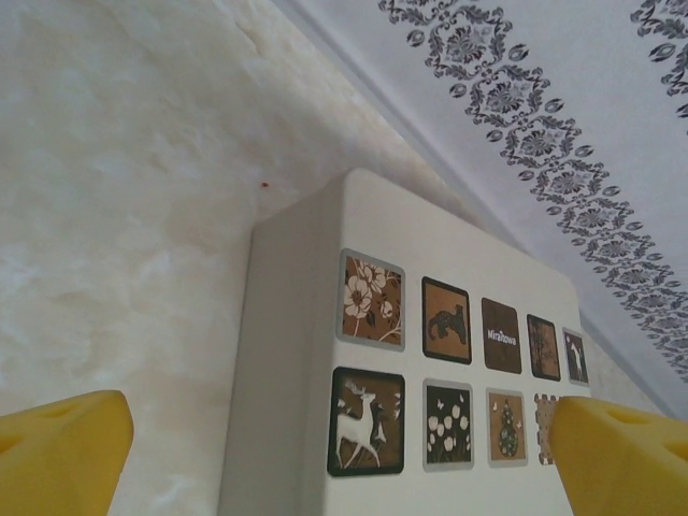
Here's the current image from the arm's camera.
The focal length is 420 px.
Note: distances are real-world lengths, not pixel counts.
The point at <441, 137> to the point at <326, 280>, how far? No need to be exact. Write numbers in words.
Two hundred eighty-nine millimetres.
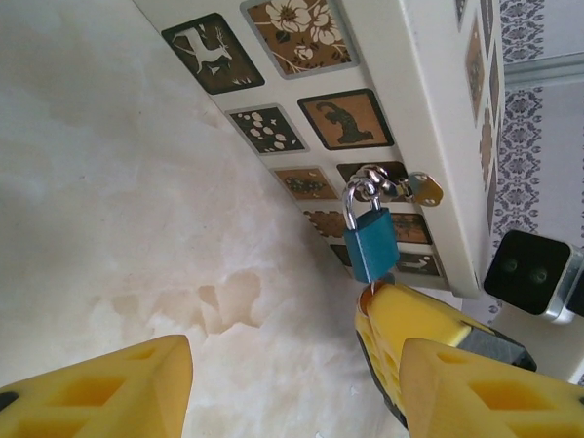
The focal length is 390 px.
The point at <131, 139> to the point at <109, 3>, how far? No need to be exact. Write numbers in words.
Forty-one millimetres.
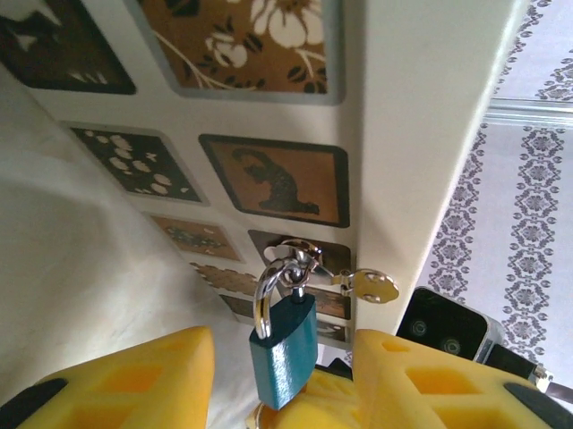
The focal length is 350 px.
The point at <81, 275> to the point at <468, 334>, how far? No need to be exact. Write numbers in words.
One hundred sixty-five millimetres.
